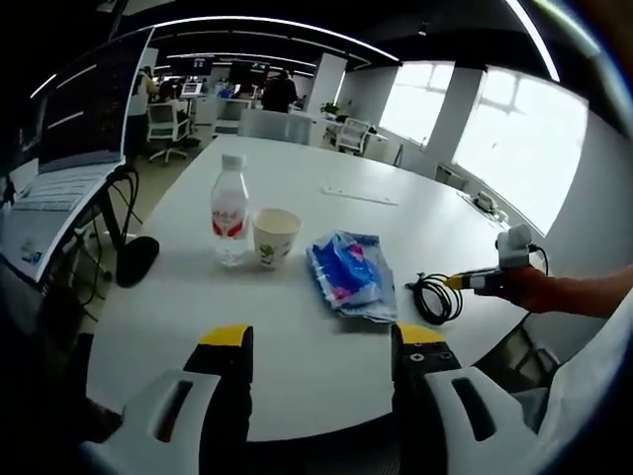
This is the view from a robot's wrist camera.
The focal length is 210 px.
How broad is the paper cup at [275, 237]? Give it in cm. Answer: 6.4 centimetres
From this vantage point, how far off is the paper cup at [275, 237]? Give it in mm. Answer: 287 millimetres
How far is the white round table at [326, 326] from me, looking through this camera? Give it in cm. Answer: 27.6 centimetres
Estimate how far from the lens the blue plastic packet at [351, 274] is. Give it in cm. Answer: 31.8 centimetres
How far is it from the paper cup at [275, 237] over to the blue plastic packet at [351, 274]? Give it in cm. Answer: 12.8 centimetres
